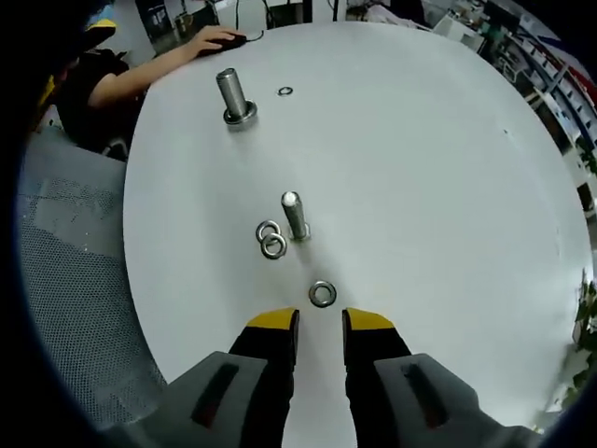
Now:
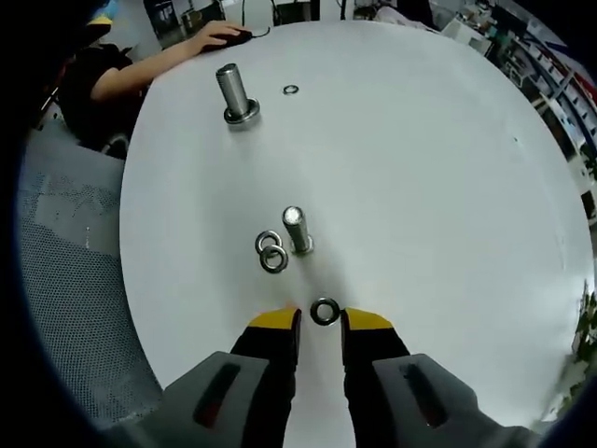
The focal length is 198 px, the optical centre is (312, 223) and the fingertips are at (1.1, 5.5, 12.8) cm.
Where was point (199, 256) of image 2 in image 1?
[201, 249]
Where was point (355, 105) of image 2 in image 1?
[347, 105]
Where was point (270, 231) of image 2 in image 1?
[269, 221]
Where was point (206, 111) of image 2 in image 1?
[204, 113]
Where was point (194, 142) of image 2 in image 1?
[195, 143]
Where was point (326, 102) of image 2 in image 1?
[319, 102]
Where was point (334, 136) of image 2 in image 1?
[327, 134]
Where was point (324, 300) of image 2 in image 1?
[322, 283]
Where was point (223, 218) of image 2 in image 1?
[224, 212]
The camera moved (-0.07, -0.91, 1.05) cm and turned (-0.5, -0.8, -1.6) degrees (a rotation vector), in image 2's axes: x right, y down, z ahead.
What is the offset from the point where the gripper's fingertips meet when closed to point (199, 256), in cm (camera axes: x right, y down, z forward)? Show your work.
In image 1: (201, 249)
Lens distortion: too large to triangulate
Depth ≈ 13.6 cm
Right of the camera ≈ -8.9 cm
Down from the camera ≈ 2.6 cm
From the fingertips = (right, down, depth) − fingertips = (-8.9, 2.6, 13.6) − (1.1, 5.5, 12.8) = (-10.0, -2.9, 0.8) cm
Would the fingertips close on that exact spot? no
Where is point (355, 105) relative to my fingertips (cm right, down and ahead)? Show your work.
In image 1: (347, 105)
Lens distortion: too large to triangulate
Depth ≈ 17.9 cm
Right of the camera ≈ 4.6 cm
Down from the camera ≈ -12.4 cm
From the fingertips = (right, down, depth) − fingertips = (4.6, -12.4, 17.9) − (1.1, 5.5, 12.8) = (3.5, -17.9, 5.1) cm
Would the fingertips close on that exact spot? no
